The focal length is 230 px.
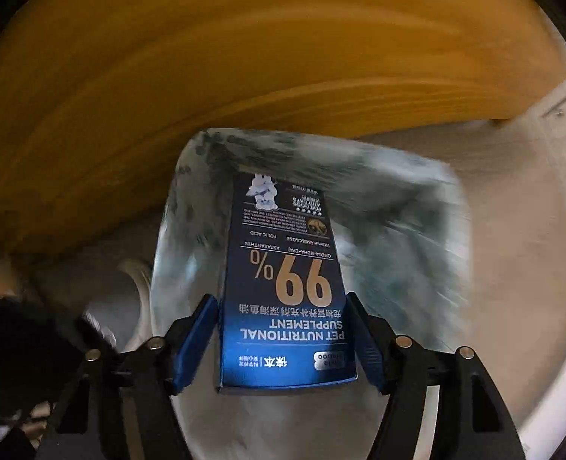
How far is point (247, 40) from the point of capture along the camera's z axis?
104 millimetres

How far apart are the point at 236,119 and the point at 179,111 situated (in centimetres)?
5.5

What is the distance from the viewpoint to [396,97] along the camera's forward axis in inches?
8.46

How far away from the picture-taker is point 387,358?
6.8cm

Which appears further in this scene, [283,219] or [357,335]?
[283,219]

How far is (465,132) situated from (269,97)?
0.494 meters

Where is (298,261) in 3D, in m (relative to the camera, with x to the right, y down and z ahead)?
(0.008, 0.017, 0.123)

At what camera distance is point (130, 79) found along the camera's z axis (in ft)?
0.313

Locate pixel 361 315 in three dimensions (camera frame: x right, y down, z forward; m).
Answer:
(0.037, 0.040, 0.099)

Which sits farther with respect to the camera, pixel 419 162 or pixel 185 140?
pixel 185 140

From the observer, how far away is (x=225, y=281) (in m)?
0.106

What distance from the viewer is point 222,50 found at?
0.349ft

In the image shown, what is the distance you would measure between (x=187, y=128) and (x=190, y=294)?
0.135m

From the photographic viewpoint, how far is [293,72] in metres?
0.147

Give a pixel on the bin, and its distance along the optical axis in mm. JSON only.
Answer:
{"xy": [413, 229], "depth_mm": 185}

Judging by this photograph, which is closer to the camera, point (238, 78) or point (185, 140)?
point (238, 78)

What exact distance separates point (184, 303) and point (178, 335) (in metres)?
0.087

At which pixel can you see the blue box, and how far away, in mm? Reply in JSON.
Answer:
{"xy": [287, 300], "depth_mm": 109}

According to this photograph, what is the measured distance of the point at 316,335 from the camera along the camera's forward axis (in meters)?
0.102
